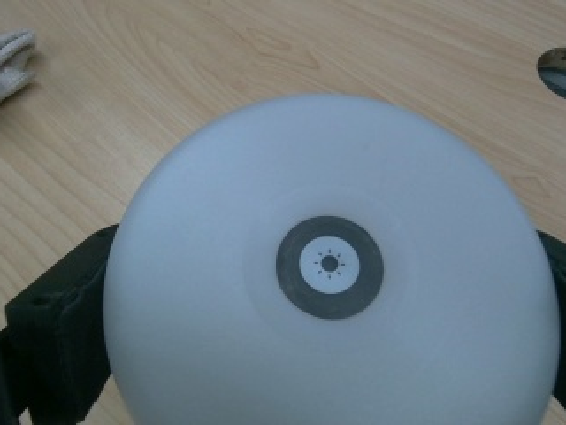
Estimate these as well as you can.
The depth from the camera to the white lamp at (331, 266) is 62mm.
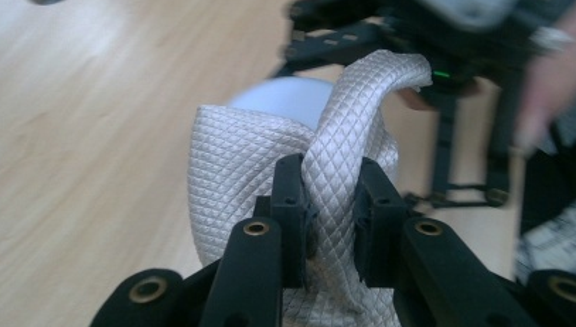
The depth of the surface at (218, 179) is 128mm.
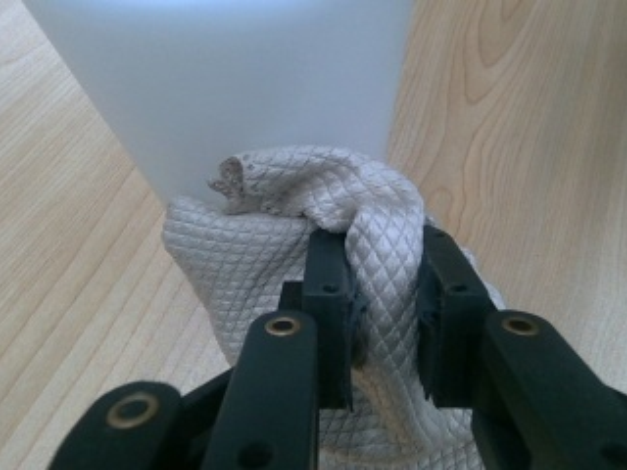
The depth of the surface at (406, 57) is 220mm.
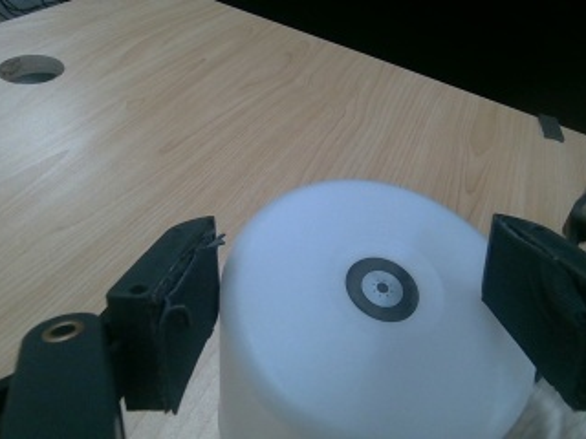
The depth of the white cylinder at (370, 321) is 86mm.
